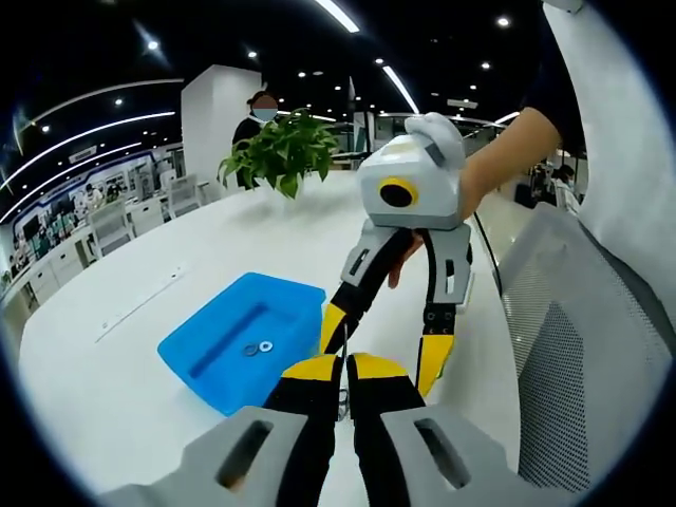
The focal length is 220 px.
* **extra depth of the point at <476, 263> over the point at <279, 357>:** 20.1 centimeters
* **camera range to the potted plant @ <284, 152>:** 54.0 centimeters
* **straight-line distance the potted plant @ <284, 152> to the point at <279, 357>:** 52.5 centimeters
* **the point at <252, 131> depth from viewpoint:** 130.9 centimeters
